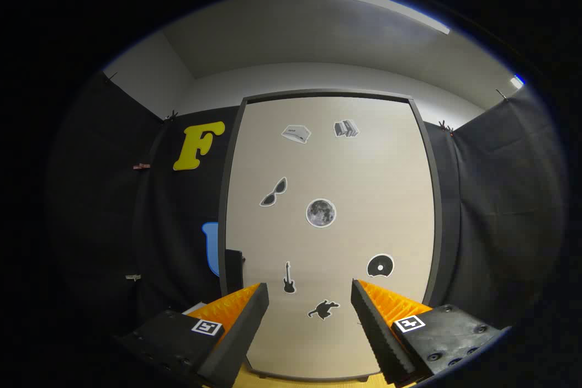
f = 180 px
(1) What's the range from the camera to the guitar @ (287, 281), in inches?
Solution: The estimated depth of the guitar @ (287, 281) from the camera is 10.0 inches.
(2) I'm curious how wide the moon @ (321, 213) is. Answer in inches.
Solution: The moon @ (321, 213) is roughly 1.7 inches across.
